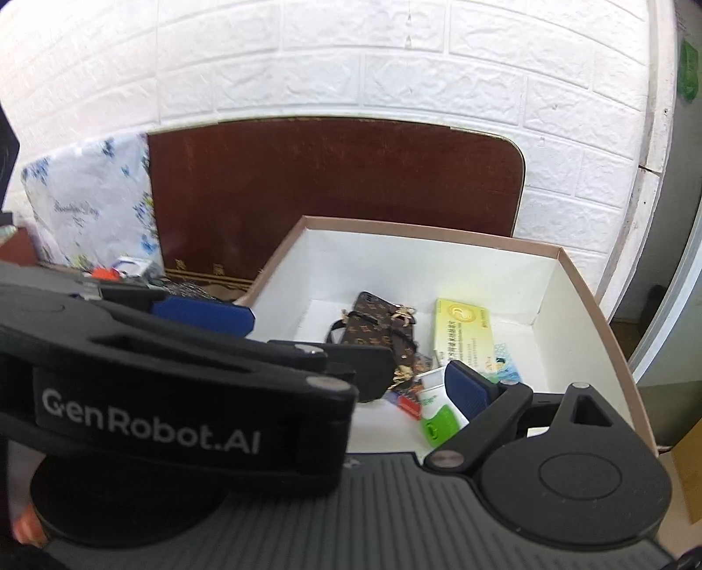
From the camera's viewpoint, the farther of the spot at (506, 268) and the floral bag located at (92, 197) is the floral bag located at (92, 197).
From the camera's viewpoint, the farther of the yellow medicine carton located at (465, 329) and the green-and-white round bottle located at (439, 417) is the yellow medicine carton.
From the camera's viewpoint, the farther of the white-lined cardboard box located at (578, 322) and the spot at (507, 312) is the spot at (507, 312).
